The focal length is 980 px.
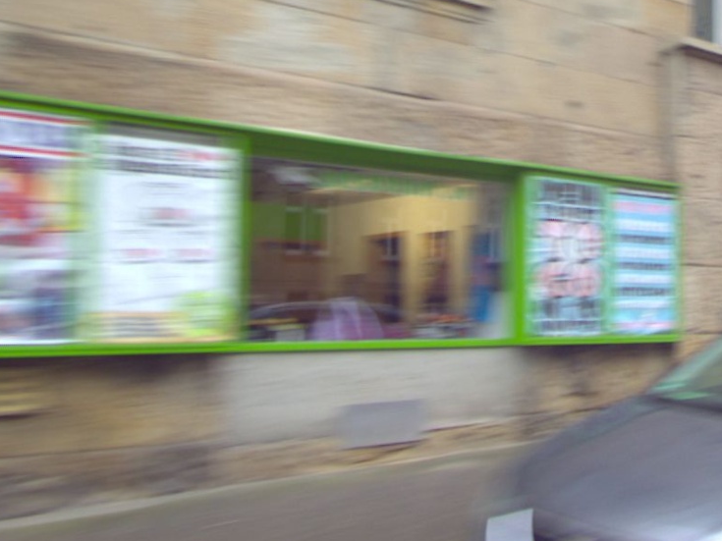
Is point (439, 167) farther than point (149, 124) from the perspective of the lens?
Yes

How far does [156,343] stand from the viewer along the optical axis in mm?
6193

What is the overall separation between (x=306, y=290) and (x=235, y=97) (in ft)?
20.9

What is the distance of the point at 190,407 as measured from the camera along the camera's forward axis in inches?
254

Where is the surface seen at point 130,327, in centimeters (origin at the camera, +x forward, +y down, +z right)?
(613, 32, -133)

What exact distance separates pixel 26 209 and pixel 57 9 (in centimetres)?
120

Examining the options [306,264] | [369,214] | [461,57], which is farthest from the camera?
[306,264]

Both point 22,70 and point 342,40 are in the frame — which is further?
point 342,40

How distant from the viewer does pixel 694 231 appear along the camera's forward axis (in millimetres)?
8686

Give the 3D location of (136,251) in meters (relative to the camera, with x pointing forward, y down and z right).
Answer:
(6.19, -0.11, -1.31)

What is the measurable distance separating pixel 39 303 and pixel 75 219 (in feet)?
1.66

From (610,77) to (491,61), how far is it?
133cm

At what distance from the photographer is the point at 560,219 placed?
788 cm

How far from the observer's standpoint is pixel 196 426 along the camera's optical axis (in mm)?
6464

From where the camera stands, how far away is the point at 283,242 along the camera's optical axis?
12672 mm

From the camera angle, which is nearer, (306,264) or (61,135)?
(61,135)

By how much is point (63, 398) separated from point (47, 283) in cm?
66

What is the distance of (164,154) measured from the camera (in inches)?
245

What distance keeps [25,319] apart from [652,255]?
5107 mm

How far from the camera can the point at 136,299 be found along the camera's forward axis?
6.17 meters

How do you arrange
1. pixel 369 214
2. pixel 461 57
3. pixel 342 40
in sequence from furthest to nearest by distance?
pixel 369 214, pixel 461 57, pixel 342 40

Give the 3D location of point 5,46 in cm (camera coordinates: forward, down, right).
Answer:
(599, -122, -196)

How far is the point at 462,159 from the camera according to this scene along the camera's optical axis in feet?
24.6
